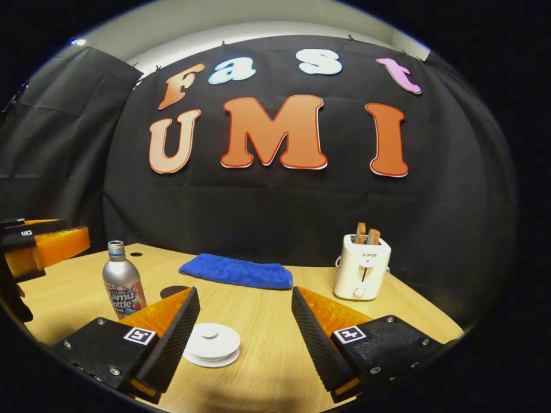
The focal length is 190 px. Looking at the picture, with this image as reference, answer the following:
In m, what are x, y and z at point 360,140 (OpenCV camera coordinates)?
(0.284, -0.238, 0.515)

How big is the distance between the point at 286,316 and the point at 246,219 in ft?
1.274

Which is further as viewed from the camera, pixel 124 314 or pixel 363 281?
pixel 363 281

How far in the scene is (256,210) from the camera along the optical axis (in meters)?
0.612

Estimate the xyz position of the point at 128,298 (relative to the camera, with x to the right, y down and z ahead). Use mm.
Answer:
(-188, 141, 155)

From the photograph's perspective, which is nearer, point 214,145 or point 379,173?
point 379,173

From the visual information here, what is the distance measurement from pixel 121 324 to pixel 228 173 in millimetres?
605

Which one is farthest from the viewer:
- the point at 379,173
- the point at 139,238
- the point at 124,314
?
the point at 139,238

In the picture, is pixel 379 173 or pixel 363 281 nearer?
pixel 363 281

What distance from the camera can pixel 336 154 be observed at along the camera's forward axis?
54.1cm

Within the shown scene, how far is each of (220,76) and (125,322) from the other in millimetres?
984

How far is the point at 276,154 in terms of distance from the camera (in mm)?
584

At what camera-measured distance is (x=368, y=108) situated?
19.33 inches

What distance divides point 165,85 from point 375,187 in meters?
1.226

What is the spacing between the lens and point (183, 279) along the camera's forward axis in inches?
17.22

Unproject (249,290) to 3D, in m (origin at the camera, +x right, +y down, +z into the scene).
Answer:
(-0.060, 0.247, 0.427)

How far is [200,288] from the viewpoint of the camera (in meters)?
0.402

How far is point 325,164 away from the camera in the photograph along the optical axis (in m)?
0.553

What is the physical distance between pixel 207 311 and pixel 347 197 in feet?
1.707

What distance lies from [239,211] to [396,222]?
0.544 m

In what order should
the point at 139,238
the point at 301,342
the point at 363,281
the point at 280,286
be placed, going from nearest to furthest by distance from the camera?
1. the point at 301,342
2. the point at 363,281
3. the point at 280,286
4. the point at 139,238

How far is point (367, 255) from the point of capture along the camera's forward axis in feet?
1.139

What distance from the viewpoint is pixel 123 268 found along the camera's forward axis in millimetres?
166
